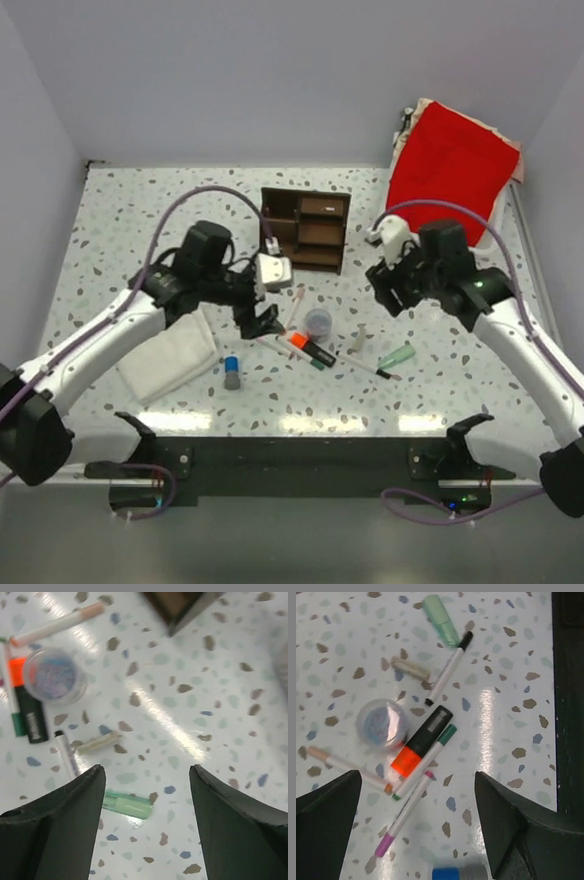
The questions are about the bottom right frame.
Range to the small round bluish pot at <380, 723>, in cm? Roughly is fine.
27
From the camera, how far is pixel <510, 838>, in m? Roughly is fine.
0.09
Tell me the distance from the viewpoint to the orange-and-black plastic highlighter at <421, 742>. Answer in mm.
300
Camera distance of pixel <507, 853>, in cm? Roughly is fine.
9
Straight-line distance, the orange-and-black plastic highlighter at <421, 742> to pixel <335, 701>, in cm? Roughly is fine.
14
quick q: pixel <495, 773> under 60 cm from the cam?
Yes
